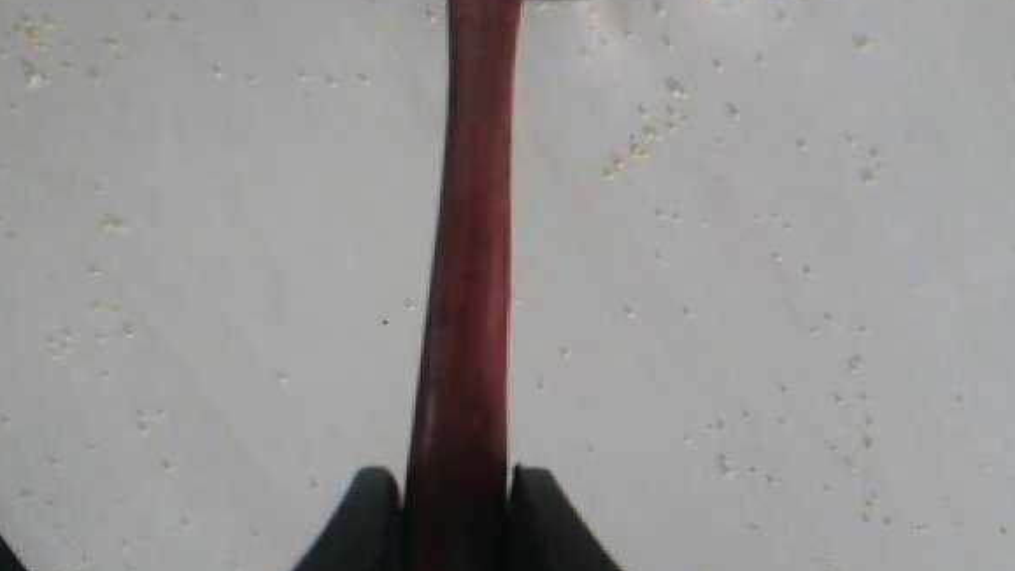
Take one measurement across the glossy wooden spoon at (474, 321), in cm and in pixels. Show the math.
Real size: about 1.1 cm
Endpoints: (426, 319), (509, 324)
Size in pixels = sqrt((509 - 426)^2 + (324 - 319)^2) = 83 px
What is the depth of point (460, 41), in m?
0.115
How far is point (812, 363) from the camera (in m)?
0.247
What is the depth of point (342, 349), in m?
0.258
